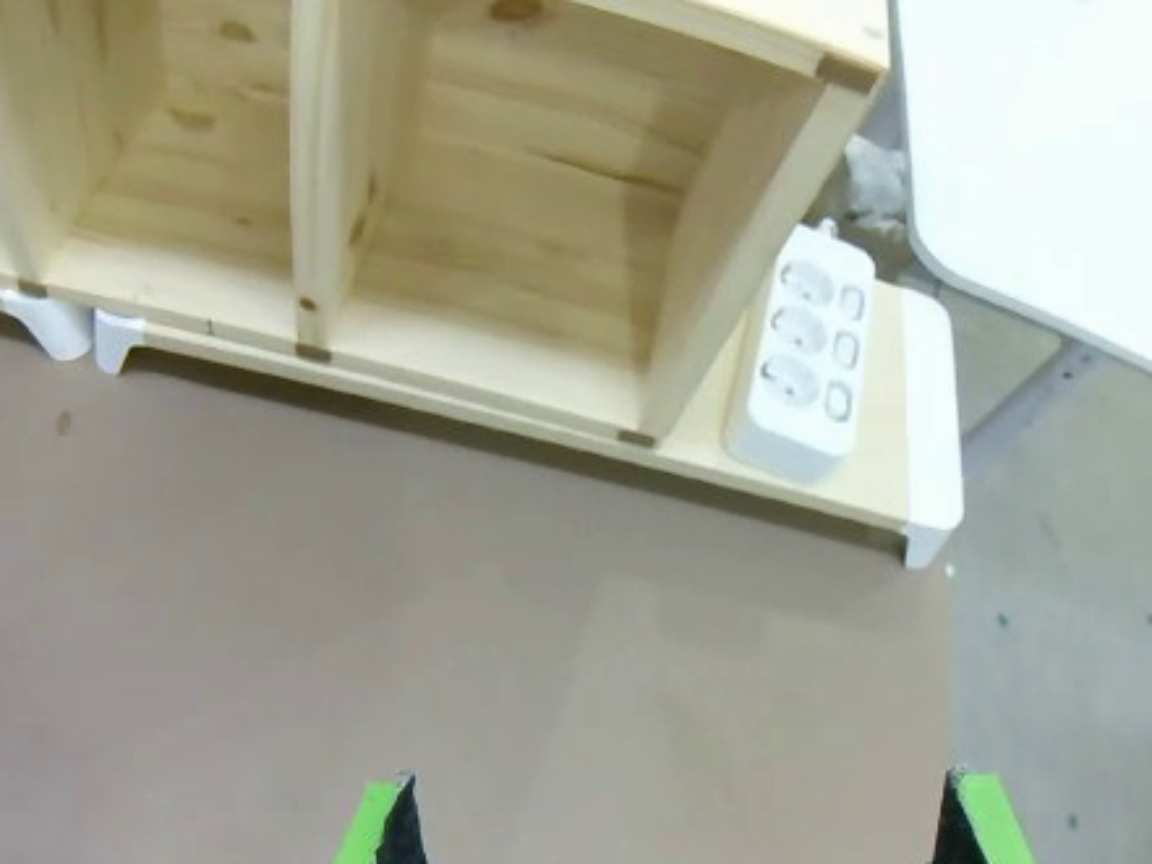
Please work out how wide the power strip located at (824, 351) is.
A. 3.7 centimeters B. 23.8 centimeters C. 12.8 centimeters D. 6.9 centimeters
D
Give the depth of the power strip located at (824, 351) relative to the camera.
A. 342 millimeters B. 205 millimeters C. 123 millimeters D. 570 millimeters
D
